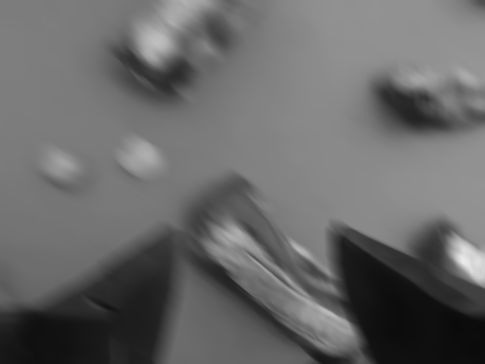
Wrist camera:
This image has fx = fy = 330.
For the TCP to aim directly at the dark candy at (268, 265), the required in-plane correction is 0.3 inches right and 0.8 inches down.
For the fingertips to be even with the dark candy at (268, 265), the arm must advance 0.6 inches.
